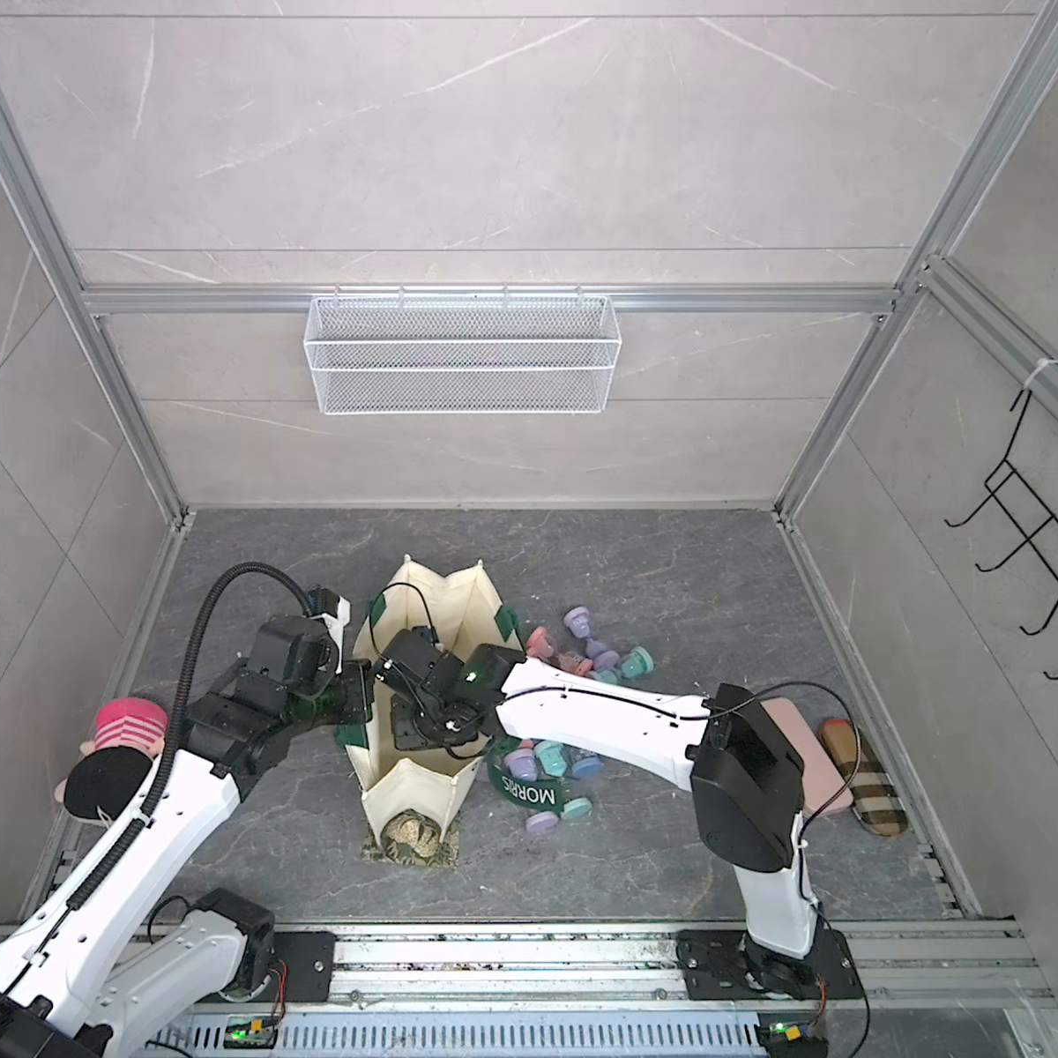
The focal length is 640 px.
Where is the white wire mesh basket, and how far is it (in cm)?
(569, 357), 91.1 cm
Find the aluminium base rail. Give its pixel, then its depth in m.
(372, 987), 0.743 m
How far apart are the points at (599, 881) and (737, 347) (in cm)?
81.6
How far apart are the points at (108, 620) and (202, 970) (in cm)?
64.6
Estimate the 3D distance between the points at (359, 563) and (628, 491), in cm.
53.9
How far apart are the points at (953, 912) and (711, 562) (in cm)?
58.5
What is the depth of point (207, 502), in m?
1.267
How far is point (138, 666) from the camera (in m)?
1.039
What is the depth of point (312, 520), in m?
1.221
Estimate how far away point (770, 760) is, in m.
0.522
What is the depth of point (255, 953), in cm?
65.4
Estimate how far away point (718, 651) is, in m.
1.036
